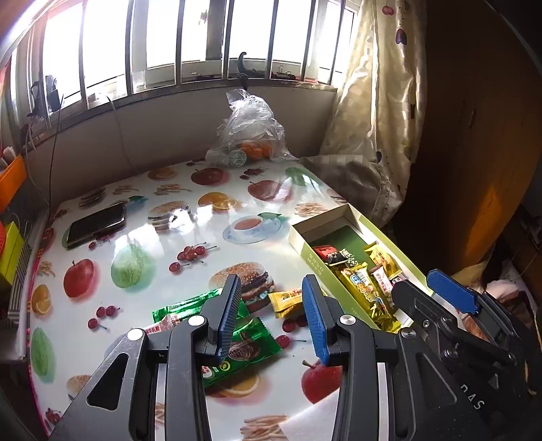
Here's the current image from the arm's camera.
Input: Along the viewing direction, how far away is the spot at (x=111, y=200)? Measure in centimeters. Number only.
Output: 39.8
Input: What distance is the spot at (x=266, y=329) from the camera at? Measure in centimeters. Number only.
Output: 24.2
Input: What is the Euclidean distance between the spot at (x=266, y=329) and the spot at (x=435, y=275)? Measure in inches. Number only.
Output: 8.0
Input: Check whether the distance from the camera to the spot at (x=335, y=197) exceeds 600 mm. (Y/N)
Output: N
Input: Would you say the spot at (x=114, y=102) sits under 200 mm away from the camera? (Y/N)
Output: N
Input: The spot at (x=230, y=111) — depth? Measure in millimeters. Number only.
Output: 547
